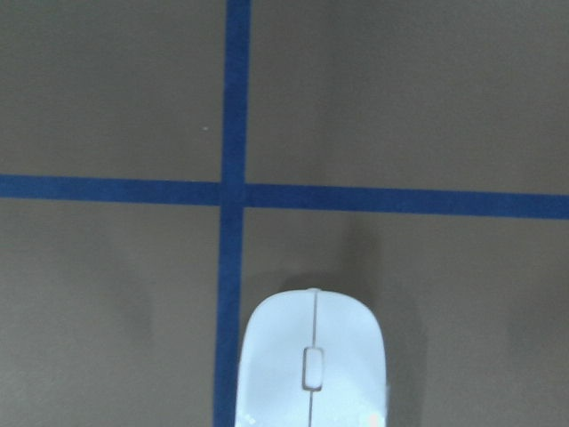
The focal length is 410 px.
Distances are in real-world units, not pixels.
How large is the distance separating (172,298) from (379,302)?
0.09 meters

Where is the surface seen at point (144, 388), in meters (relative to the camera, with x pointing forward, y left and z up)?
(0.182, 0.062, -0.077)

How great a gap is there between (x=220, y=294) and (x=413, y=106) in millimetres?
111

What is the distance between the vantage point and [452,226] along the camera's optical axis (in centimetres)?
16.9

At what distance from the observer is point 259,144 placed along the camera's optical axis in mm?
169

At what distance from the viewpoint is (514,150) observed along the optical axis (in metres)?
0.16

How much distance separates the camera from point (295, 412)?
15.5 cm

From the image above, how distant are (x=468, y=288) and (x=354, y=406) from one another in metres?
0.07

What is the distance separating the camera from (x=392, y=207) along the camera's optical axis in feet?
0.55

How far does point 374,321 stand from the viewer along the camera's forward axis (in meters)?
0.16

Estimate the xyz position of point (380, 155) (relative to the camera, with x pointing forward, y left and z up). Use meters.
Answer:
(0.167, -0.039, 0.024)

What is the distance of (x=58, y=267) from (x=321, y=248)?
0.11 m

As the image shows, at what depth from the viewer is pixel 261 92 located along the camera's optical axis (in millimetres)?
167

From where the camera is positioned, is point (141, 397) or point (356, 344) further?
point (141, 397)

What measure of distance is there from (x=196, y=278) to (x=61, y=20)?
12.0 cm

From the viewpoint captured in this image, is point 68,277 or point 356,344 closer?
point 356,344

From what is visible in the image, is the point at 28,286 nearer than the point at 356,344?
No

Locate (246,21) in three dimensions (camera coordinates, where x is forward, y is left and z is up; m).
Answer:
(0.164, 0.015, 0.077)

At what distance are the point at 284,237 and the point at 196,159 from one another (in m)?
0.05

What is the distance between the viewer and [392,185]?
168mm

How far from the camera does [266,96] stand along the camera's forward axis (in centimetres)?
16.7
